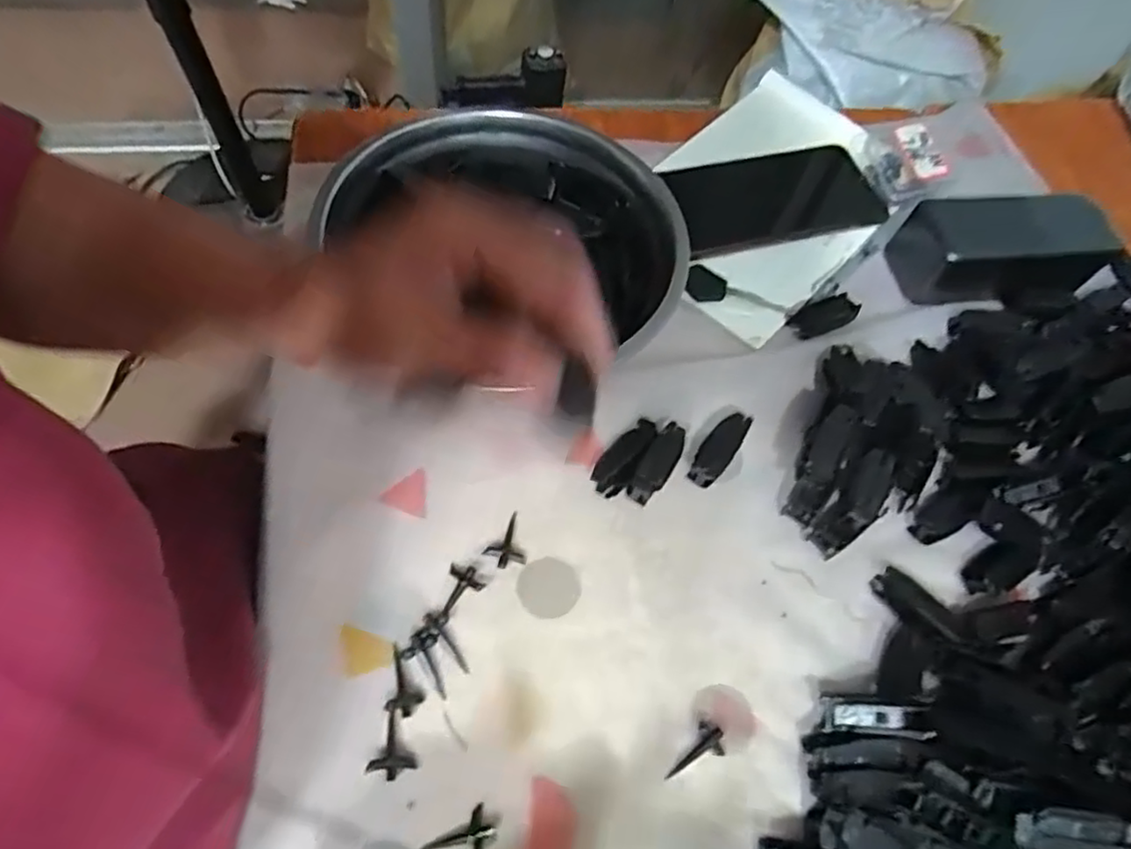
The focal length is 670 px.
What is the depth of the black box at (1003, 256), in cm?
44.6
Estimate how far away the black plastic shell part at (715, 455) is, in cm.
38.0
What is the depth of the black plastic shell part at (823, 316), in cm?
42.7
